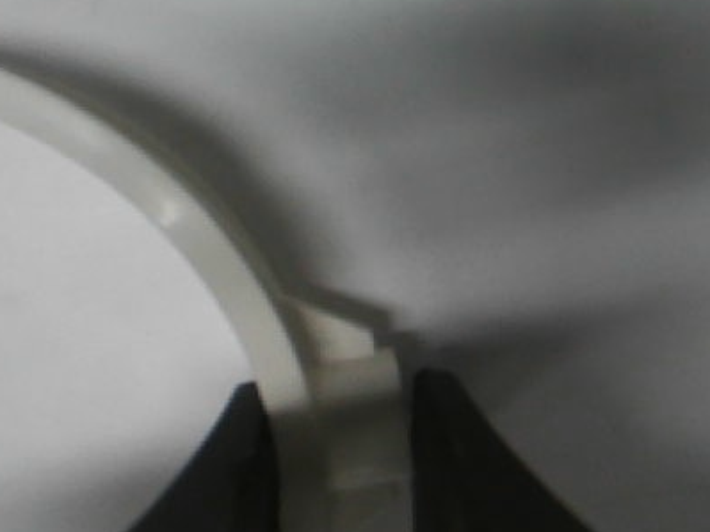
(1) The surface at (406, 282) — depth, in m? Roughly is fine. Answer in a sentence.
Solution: Relative to the camera, the surface at (406, 282) sits at a depth of 0.13 m.
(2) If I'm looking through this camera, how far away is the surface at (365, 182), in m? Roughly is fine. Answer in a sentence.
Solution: The distance between the lens and the surface at (365, 182) is 0.13 m.
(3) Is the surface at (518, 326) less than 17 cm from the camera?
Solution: Yes.
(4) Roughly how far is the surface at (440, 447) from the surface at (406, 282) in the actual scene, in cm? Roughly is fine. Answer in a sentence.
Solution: In the real scene, the surface at (440, 447) and the surface at (406, 282) are separated by 4 cm, point to point.
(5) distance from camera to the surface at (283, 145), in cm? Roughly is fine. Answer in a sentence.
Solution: Looking through the camera, the surface at (283, 145) is about 13 cm away.
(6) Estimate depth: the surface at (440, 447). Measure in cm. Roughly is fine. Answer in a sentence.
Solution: Relative to the camera, the surface at (440, 447) sits at a depth of 10 cm.
